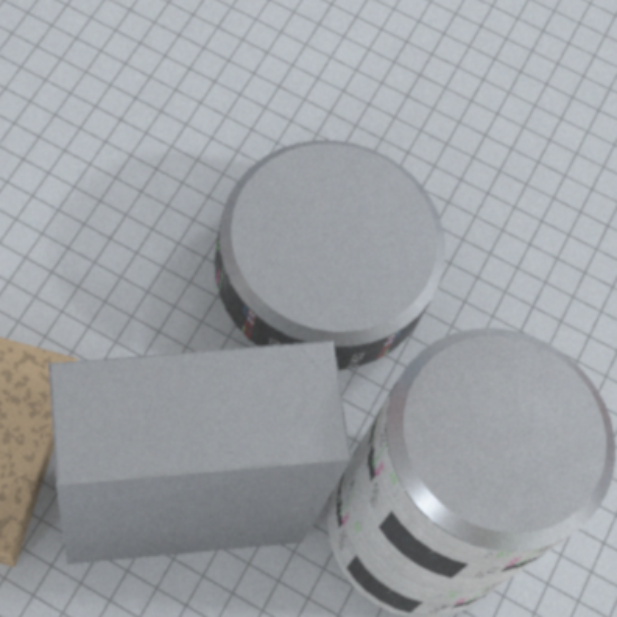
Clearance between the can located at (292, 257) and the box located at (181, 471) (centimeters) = 3.0
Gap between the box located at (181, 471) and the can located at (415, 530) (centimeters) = 1.0
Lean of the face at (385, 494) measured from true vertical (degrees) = 0
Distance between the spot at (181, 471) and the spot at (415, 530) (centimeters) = 7.0
